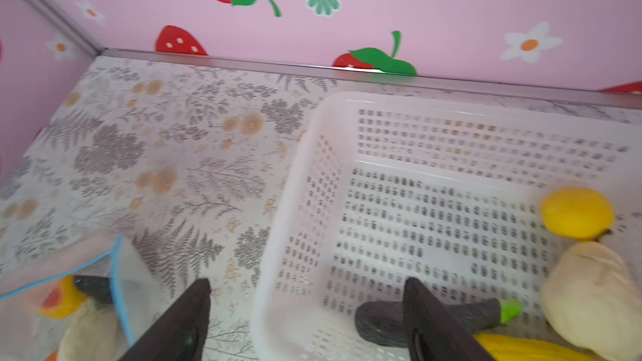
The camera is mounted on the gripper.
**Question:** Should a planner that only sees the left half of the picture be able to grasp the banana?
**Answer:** no

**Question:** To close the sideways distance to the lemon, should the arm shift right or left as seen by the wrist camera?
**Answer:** right

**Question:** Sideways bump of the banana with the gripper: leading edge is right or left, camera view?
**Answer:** right

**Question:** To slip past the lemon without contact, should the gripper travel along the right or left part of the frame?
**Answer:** left

